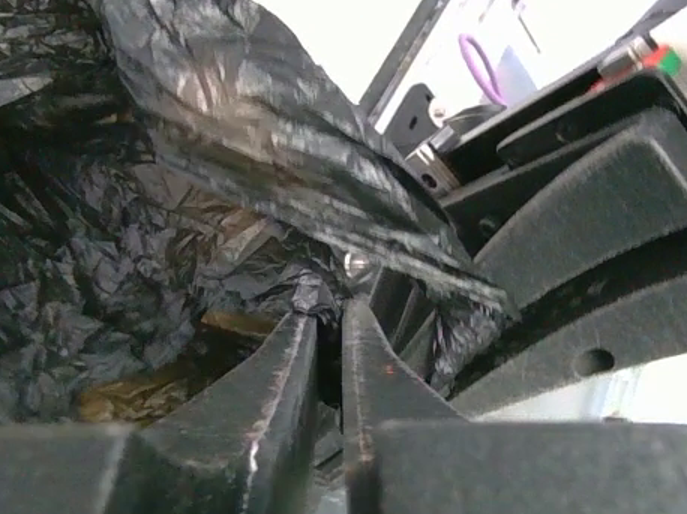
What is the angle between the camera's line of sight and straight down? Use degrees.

43

